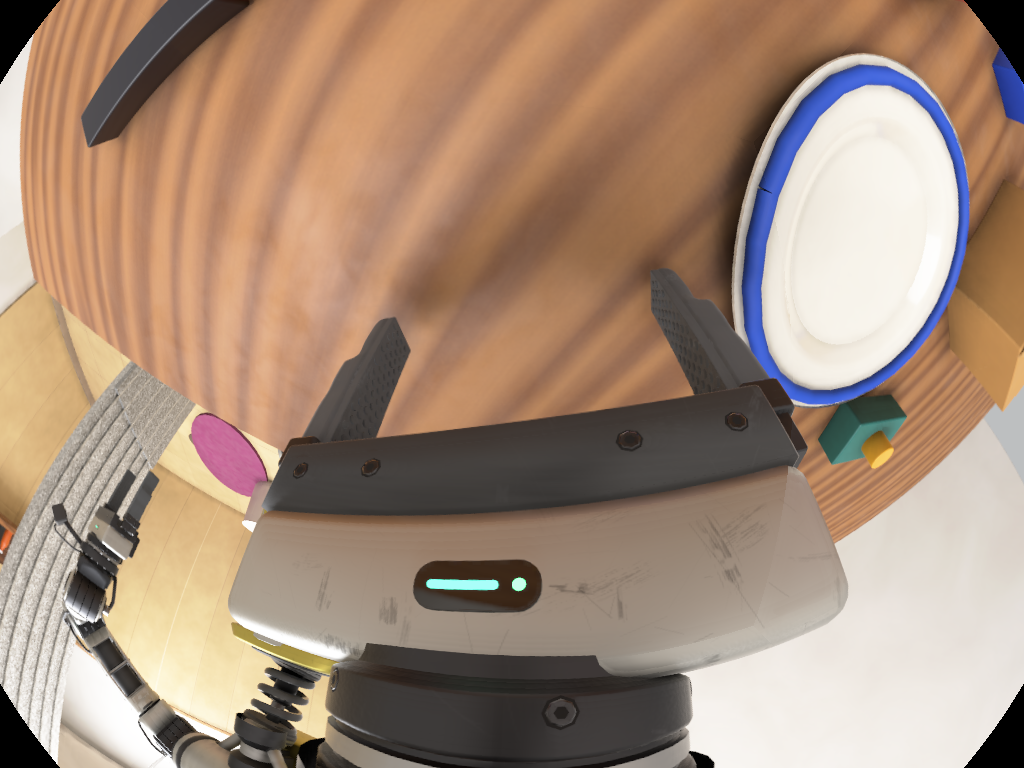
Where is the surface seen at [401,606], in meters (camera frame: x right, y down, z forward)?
(-0.016, 0.033, 0.044)

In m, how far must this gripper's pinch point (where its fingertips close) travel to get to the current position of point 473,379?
0.063

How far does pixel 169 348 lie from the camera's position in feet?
0.620

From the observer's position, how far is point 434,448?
68 millimetres

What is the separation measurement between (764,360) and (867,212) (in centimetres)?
10.9

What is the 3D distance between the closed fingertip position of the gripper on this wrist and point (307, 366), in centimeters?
14.1

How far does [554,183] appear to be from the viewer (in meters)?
0.129

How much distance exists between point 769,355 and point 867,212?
10.5 centimetres

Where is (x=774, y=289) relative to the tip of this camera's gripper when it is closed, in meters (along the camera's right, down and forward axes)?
(0.121, -0.014, -0.015)

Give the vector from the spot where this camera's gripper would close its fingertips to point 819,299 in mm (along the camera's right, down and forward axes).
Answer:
(168, -16, -5)

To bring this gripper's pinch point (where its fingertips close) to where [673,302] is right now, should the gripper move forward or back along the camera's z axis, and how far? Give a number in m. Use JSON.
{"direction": "back", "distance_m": 0.037}

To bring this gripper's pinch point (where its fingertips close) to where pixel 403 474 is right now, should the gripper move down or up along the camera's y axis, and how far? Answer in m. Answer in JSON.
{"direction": "down", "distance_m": 0.049}

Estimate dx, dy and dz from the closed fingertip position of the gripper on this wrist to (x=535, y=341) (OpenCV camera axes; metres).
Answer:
(0.008, 0.010, 0.032)

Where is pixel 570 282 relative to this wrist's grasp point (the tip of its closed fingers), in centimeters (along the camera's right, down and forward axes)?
(2.3, -1.5, 0.9)

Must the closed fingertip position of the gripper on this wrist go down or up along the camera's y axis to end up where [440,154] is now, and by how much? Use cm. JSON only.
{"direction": "up", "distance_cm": 6.1}

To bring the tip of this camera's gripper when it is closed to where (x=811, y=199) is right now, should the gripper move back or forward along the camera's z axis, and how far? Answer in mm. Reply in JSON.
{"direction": "back", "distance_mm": 39}

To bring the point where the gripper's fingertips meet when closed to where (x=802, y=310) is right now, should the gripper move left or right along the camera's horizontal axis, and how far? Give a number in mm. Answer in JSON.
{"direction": "right", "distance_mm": 158}

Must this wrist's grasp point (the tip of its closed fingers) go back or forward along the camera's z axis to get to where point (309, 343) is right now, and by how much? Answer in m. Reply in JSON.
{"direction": "forward", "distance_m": 0.036}

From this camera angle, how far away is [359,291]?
0.164 m

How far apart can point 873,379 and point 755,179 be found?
184 millimetres
